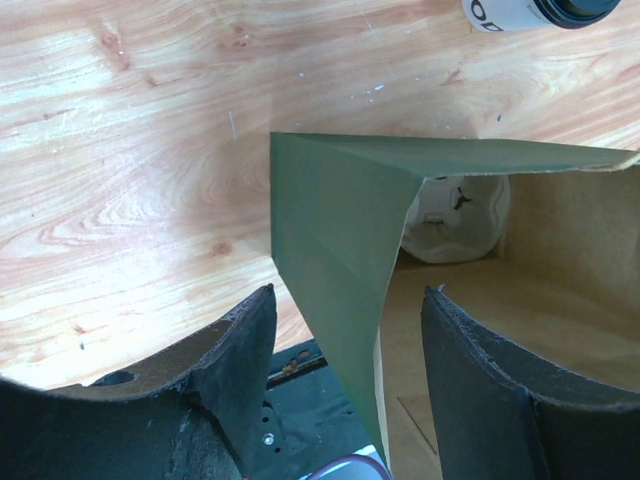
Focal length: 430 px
Can you tell how far the surface at (x=119, y=237) is from the camera?
Estimated at 35.9 cm.
please estimate depth for the surface at (x=279, y=40)
Its depth is about 35.3 cm.
Please report the distance between the lens and the surface at (x=277, y=274).
Estimated at 40.1 cm.
The surface at (x=292, y=57) or the surface at (x=536, y=127), farther from camera?
Farther: the surface at (x=536, y=127)
